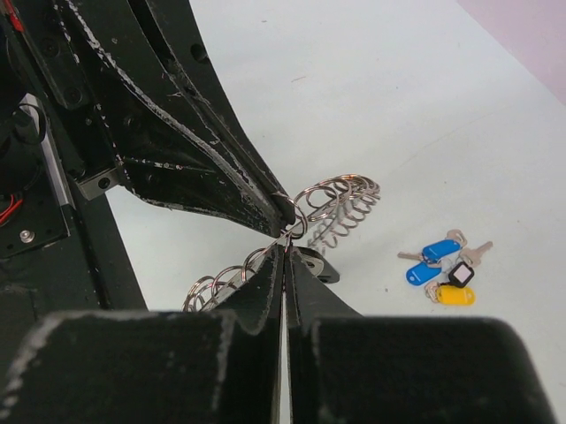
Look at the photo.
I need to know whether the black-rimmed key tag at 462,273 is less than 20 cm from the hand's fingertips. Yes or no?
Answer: no
